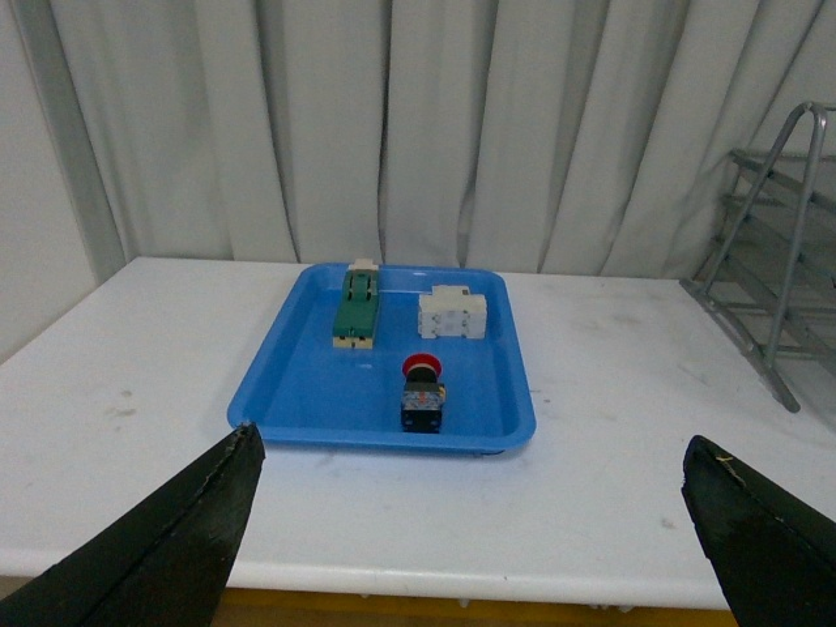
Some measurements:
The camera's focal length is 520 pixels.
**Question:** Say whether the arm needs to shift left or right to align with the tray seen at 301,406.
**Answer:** left

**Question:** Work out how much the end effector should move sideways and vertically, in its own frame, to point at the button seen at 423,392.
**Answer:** left: 0.1 inches; down: 8.6 inches

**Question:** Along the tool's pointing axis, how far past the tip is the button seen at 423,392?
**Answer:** roughly 11.6 inches

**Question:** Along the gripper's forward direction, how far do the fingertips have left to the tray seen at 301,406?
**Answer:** roughly 12.5 inches

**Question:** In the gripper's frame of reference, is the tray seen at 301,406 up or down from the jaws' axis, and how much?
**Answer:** down: 10.0 inches

